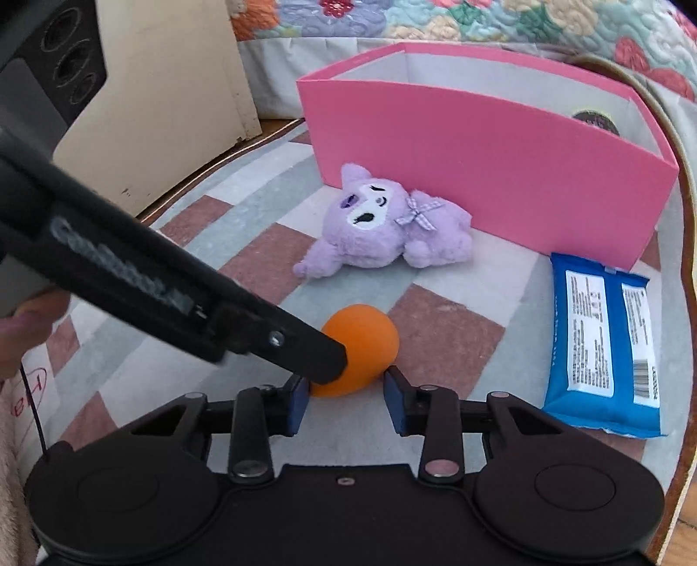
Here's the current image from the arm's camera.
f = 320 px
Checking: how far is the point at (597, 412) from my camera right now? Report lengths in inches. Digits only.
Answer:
4.8
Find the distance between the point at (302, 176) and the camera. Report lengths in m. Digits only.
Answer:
0.328
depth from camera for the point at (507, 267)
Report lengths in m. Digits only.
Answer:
0.212
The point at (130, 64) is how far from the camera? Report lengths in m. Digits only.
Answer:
0.235
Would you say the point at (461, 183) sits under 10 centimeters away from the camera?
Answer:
nope
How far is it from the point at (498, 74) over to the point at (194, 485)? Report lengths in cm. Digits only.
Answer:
42.3
